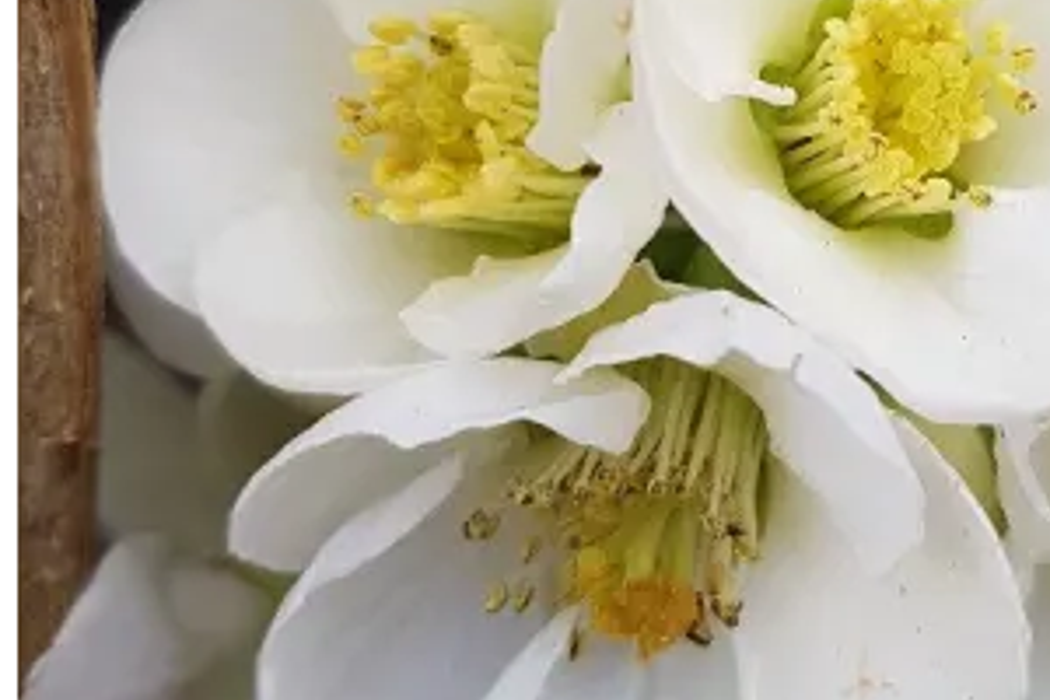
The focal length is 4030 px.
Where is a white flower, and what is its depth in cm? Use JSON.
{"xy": [631, 614], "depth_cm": 21.1}
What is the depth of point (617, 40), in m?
0.203
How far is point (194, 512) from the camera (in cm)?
22.1
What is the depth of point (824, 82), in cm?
20.4
